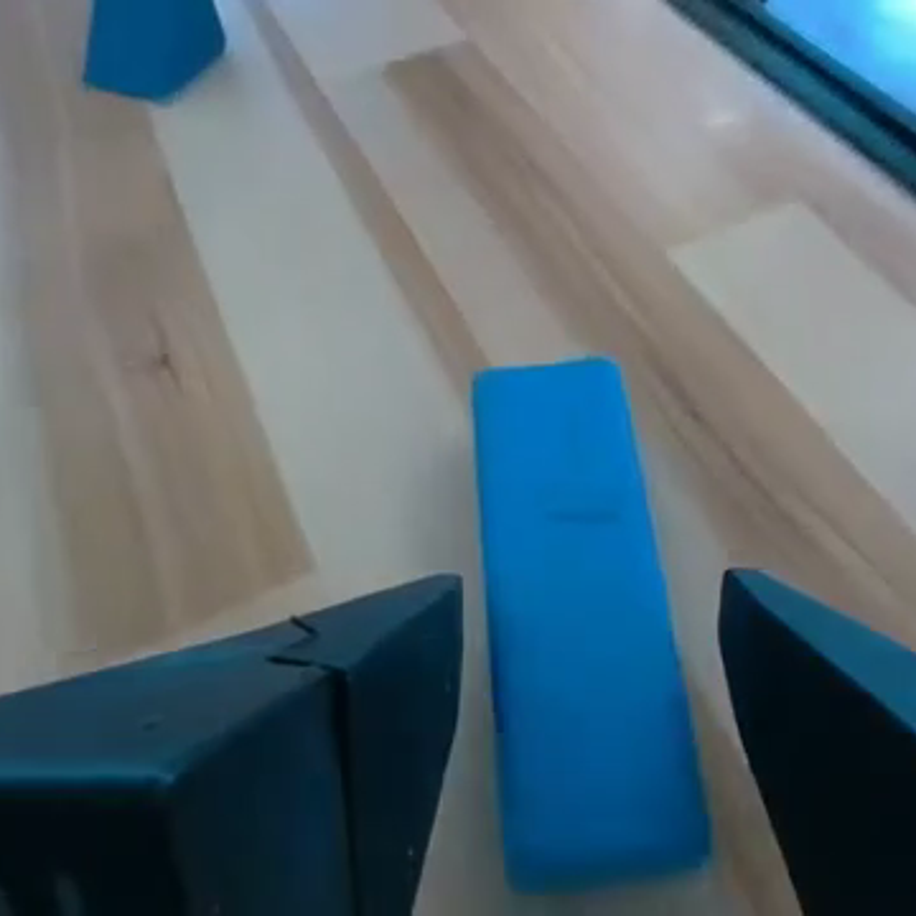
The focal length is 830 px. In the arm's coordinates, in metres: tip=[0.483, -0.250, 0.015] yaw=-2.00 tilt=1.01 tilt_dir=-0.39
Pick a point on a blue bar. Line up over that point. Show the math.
Blue bar: at (576, 604)
Where the gripper would land: (588, 609)
Offset right in the image ~ -0.001 m
Offset up in the image ~ -0.004 m
Image right, in the arm's axes = (cos(yaw), sin(yaw)) = (cos(-2.00), sin(-2.00)) = (-0.416, -0.909)
Image up, in the arm's axes = (-sin(yaw), cos(yaw)) = (0.909, -0.416)
Move = offset right * image right + offset up * image up = -0.001 * (-0.416, -0.909) + (-0.004) * (0.909, -0.416) = (-0.003, 0.003) m
Target = tip + move = (0.483, -0.250) + (-0.003, 0.003) = (0.480, -0.247) m
Distance to move = sqrt((-0.003)**2 + 0.003**2) = 0.004 m
Lined up to begin with (within 0.02 m)? 0.004 < 0.02, so yes
